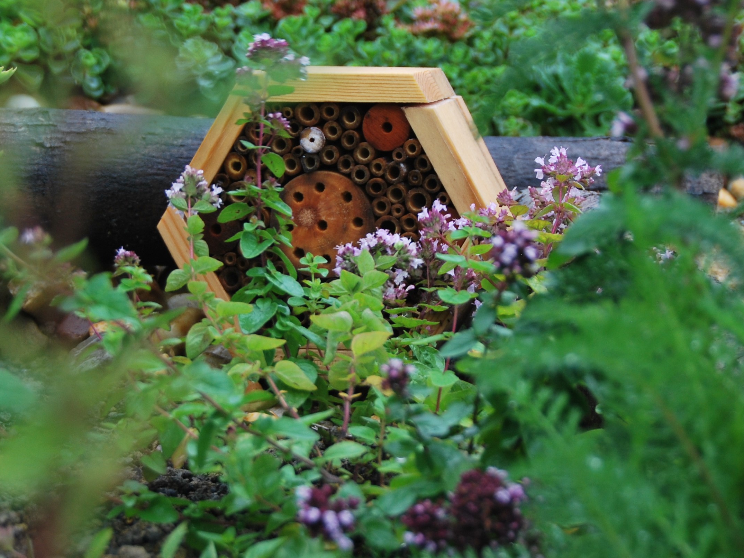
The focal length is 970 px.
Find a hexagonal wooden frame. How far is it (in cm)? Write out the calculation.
Location: (365, 87)
Endpoints: (191, 165), (470, 117)
Size in the image = sqrt((470 - 191)^2 + (165 - 117)^2) = 283 px
Physical size: about 16.3 cm
Depth = focal length * physical size / size in the image = 970 * 16.3 / 283 = 55.9 cm
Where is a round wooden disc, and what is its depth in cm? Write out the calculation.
Location: (325, 214)
Endpoints: (290, 254), (352, 183)
Size in the image = sqrt((352 - 290)^2 + (254 - 183)^2) = 94 px
Physical size: about 5.7 cm
Depth = focal length * physical size / size in the image = 970 * 5.7 / 94 = 58.8 cm
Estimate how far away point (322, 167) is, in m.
0.584
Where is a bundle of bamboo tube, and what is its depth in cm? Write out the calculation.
Location: (335, 152)
Endpoints: (203, 216), (423, 149)
Size in the image = sqrt((423 - 203)^2 + (216 - 149)^2) = 230 px
Physical size: about 13.7 cm
Depth = focal length * physical size / size in the image = 970 * 13.7 / 230 = 57.8 cm
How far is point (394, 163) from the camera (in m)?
0.571
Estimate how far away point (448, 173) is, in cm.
56.1
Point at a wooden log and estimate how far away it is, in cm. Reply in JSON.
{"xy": [135, 169], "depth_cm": 70.8}
